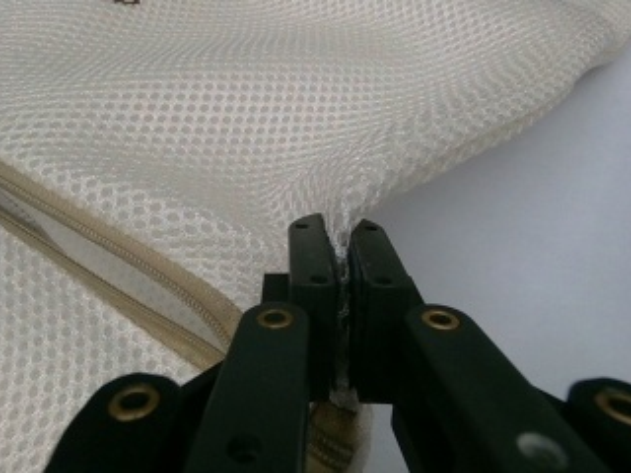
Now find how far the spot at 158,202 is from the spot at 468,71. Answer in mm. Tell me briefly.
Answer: Approximately 127 millimetres.
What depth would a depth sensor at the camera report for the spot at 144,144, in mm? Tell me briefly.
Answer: It's roughly 141 millimetres from the lens.
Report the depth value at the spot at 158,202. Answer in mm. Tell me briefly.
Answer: It's about 112 millimetres away.
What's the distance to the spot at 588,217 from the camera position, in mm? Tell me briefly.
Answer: Roughly 173 millimetres from the viewpoint.
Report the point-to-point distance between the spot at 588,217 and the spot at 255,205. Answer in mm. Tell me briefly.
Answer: I get 132 millimetres.
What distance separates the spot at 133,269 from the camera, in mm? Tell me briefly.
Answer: Estimated at 113 millimetres.
